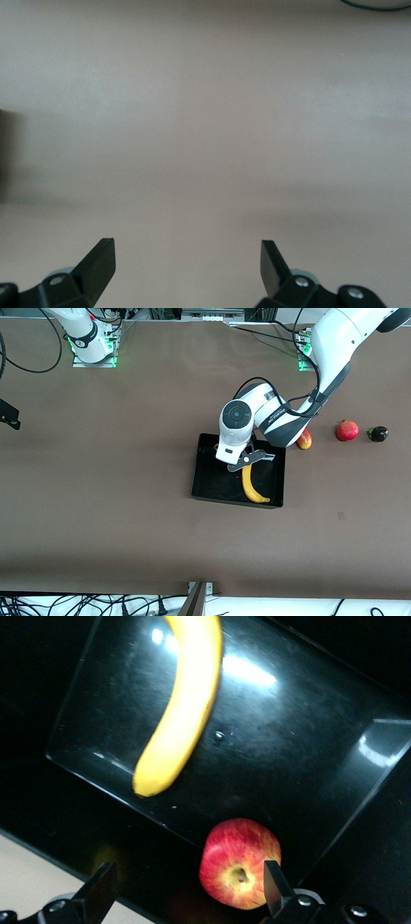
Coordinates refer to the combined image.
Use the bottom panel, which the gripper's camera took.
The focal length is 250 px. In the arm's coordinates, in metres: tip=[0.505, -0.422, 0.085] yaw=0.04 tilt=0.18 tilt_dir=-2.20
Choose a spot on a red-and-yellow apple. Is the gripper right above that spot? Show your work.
Red-and-yellow apple: at (240, 863)
Going straight down, the gripper lands at: (207, 814)
Offset right in the image: about 0.032 m
Offset up in the image: about -0.015 m
Image right, in the arm's axes = (cos(yaw), sin(yaw)) = (cos(0.04), sin(0.04)) = (0.999, 0.040)
Image up, in the arm's axes = (-sin(yaw), cos(yaw)) = (-0.040, 0.999)
Move = offset right * image right + offset up * image up = 0.032 * (0.999, 0.040) + (-0.015) * (-0.040, 0.999) = (0.033, -0.014) m
Goal = tip + move = (0.505, -0.422) + (0.033, -0.014) = (0.538, -0.436) m
Length of the move = sqrt(0.033^2 + (-0.014)^2) = 0.036 m
Lined up (within 0.02 m)? 0.036 >= 0.02, so no
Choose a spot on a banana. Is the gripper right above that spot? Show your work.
Banana: at (182, 712)
Going straight down, the gripper lands at: (207, 814)
Offset right in the image: about -0.014 m
Offset up in the image: about 0.100 m
Image right, in the arm's axes = (cos(yaw), sin(yaw)) = (cos(0.04), sin(0.04)) = (0.999, 0.040)
Image up, in the arm's axes = (-sin(yaw), cos(yaw)) = (-0.040, 0.999)
Move = offset right * image right + offset up * image up = -0.014 * (0.999, 0.040) + 0.100 * (-0.040, 0.999) = (-0.018, 0.099) m
Goal = tip + move = (0.505, -0.422) + (-0.018, 0.099) = (0.487, -0.323) m
Length of the move = sqrt((-0.018)^2 + 0.099^2) = 0.101 m
Lined up (within 0.02 m)? 0.101 >= 0.02, so no
